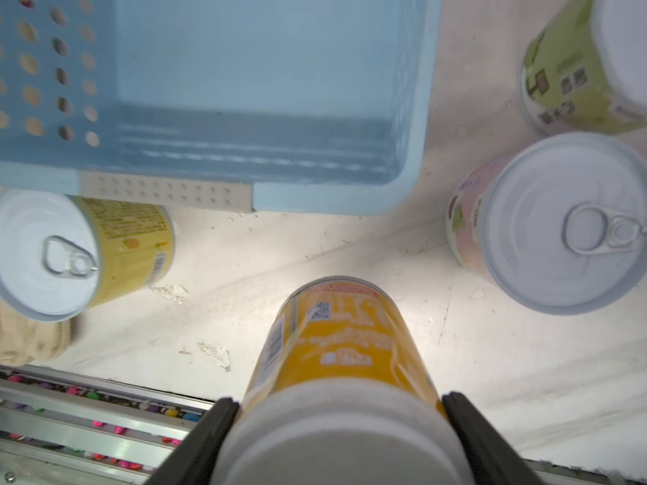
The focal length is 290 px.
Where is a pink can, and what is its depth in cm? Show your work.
Pixel: (562, 225)
Edges: (526, 148), (592, 311)
Span in the image = sqrt((592 - 526)^2 + (311 - 148)^2) = 176 px
True span: about 7.6 cm
Depth = focal length * true span / span in the image = 290 * 7.6 / 176 = 12.5 cm
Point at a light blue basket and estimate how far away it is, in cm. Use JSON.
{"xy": [310, 203], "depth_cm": 11.4}
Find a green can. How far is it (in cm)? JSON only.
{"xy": [640, 57], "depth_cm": 11.7}
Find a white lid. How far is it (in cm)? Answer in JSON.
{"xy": [343, 449], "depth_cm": 6.0}
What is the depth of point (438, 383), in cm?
20.7
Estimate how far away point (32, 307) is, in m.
0.166
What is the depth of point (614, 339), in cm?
18.9
